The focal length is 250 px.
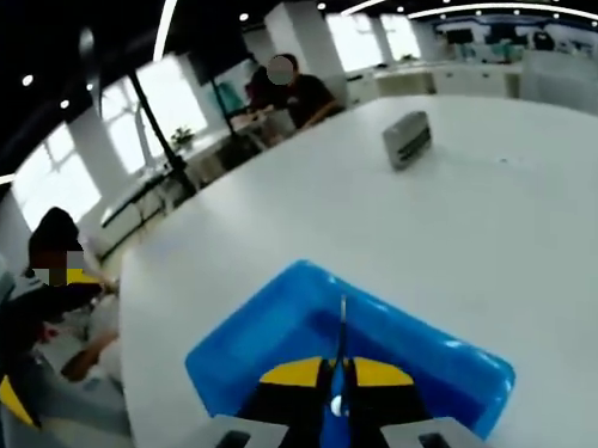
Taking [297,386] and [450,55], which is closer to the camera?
[297,386]

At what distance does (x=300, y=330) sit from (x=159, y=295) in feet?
0.86

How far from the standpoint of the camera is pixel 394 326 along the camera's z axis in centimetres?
12.8

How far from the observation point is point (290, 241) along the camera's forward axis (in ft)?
1.06

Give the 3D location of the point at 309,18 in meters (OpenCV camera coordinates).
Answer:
(0.015, -3.145, 2.940)

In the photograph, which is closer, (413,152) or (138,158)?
(413,152)

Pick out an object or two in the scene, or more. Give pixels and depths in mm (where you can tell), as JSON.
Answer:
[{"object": "tweezers", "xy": [342, 330]}, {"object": "container", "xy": [261, 342], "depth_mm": 183}]

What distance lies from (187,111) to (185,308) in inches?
161.74

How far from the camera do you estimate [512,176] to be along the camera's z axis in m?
0.25

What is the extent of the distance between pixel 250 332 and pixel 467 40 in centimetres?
537.7

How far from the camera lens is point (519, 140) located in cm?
32.1

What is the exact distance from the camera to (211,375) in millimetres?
153

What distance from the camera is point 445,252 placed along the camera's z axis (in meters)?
0.21

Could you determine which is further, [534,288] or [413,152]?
[413,152]

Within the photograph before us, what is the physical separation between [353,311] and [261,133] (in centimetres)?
221.5

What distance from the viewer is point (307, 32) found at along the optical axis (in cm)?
302.2

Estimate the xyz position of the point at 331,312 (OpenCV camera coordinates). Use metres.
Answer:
(0.025, 0.071, 0.193)

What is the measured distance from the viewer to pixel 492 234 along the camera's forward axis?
198 millimetres
